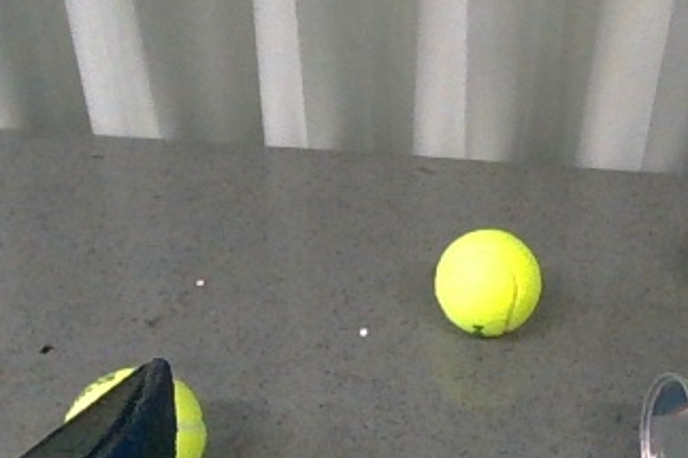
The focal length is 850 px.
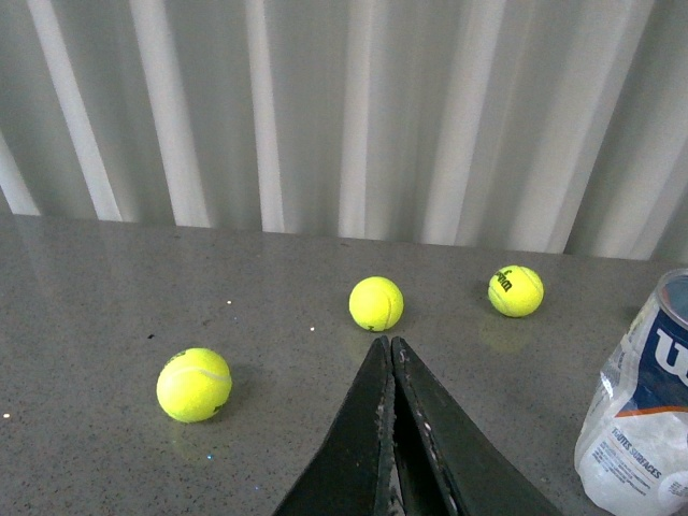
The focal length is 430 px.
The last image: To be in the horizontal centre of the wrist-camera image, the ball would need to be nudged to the right.
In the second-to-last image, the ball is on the right.
